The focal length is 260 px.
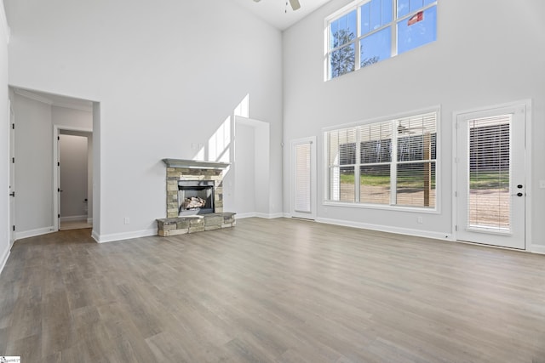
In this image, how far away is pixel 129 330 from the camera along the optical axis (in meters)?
1.92

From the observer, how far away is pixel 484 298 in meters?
2.42

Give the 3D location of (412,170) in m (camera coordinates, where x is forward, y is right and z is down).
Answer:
(5.39, 2.89, -0.23)

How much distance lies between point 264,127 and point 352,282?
600 centimetres

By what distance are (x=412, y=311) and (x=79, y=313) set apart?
2773 millimetres

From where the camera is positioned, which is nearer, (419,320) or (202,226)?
(419,320)

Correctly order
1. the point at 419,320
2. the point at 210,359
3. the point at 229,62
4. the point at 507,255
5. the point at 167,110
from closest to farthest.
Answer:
the point at 210,359, the point at 419,320, the point at 507,255, the point at 167,110, the point at 229,62

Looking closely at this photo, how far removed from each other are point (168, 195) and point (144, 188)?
50 centimetres

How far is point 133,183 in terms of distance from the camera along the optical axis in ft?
16.8

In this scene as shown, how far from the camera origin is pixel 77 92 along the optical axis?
4535mm

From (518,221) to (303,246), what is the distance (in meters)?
3.37

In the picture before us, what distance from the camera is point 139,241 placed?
4848mm

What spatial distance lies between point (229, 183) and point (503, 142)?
5.56 metres

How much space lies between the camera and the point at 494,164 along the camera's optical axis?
4.33m

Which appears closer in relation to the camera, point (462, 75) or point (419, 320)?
point (419, 320)

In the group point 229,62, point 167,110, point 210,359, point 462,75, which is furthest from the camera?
point 229,62

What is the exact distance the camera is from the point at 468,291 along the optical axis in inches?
102

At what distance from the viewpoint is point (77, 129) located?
620 centimetres

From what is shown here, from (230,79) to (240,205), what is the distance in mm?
3562

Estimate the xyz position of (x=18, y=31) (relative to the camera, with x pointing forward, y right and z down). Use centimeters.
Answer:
(404, -392, -232)

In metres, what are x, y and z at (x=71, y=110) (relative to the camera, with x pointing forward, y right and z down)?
(6.13, -4.70, -1.66)

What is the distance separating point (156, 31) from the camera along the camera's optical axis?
5.42 metres

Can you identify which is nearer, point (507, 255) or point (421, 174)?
point (507, 255)
